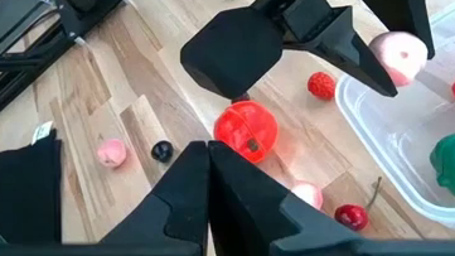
The distance from the camera to the pink round toy @ 397,48 is 23.3 cm.
The width of the pink round toy @ 397,48 is 2.7 cm.
